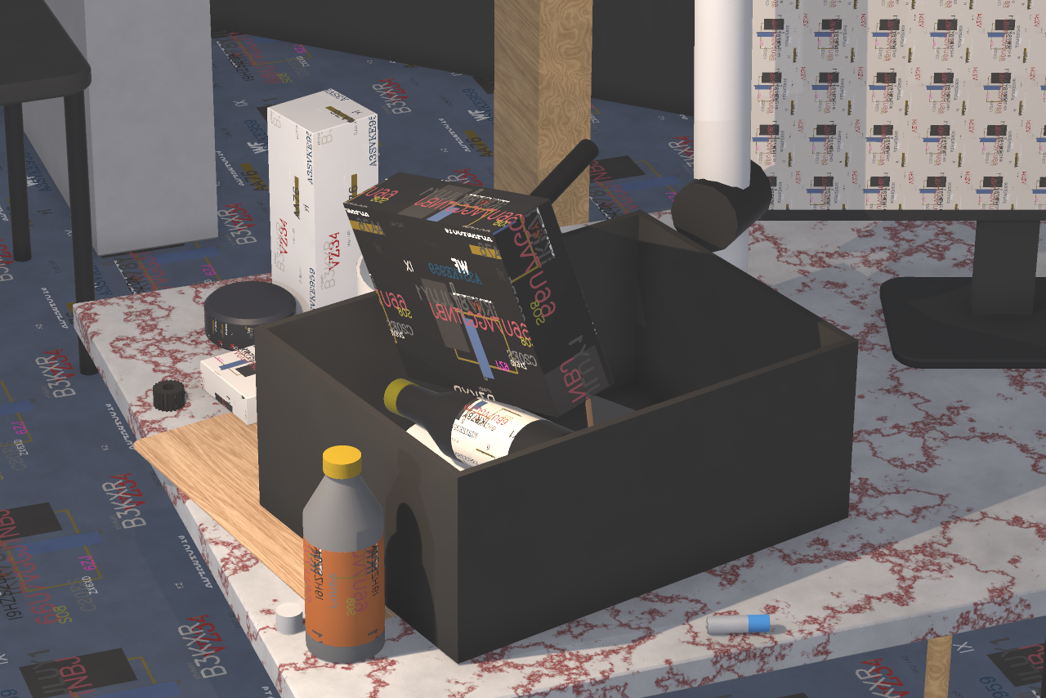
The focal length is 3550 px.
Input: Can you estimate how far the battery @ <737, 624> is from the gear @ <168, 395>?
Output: 0.6m.
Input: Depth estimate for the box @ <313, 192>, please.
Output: 3.2m.
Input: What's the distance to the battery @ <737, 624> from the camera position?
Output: 2.8m.
